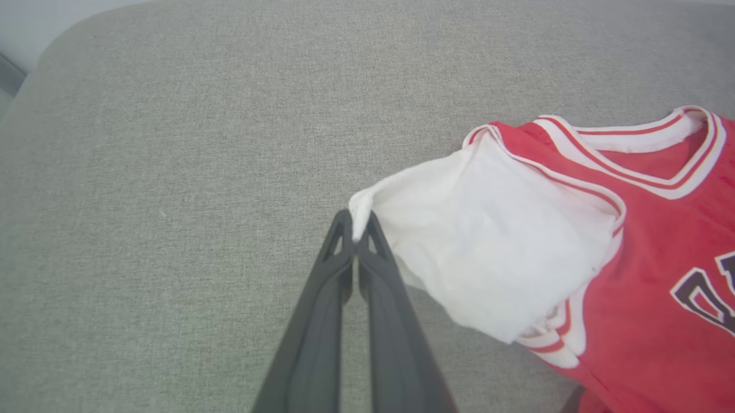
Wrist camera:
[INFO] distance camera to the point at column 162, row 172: 0.200 metres
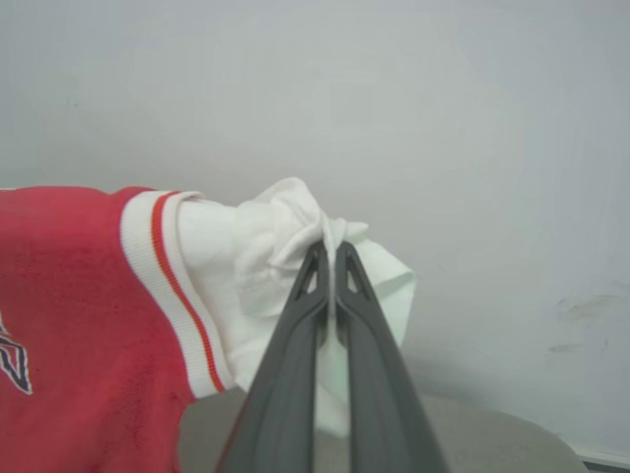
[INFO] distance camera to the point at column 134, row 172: 0.426 metres
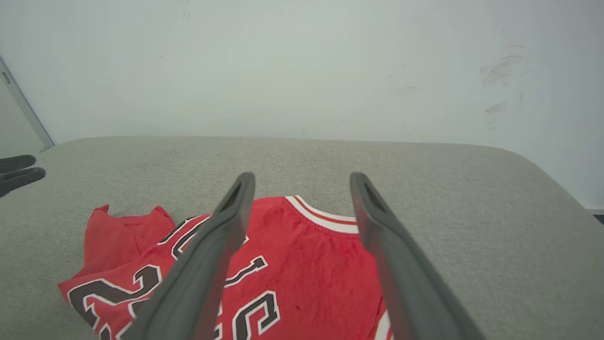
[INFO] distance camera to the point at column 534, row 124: 0.568 metres
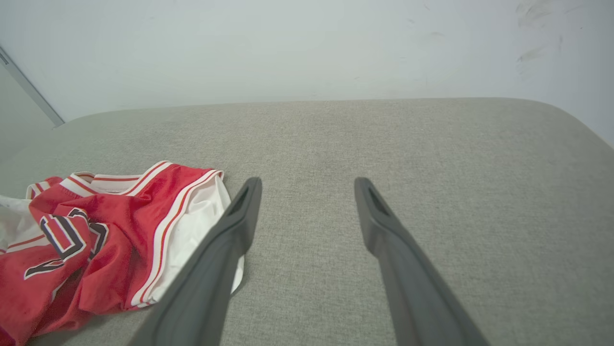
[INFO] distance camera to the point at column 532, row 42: 0.451 metres
